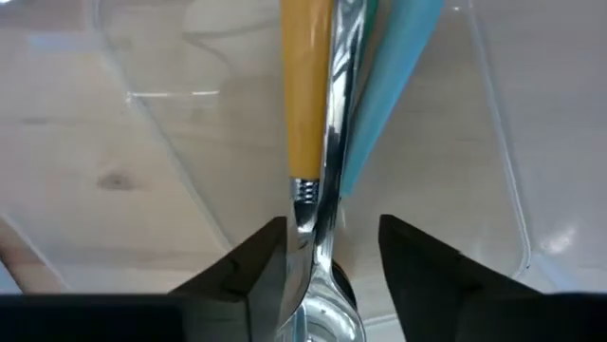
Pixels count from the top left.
[request] wrist cam: the pale blue flat handle seen at x=388, y=85 above or below the jaws' center line, how far
A) up by 4.9 centimeters B) down by 4.9 centimeters
[reply] A
[request] If the gripper were to line up with the pale blue flat handle seen at x=388, y=85, would it shift left or right?
A) right B) left
[reply] A
[request] Is the separation between the orange handle seen at x=306, y=95 and the tool tip below 11 centimeters?
A) Yes B) No
[reply] A
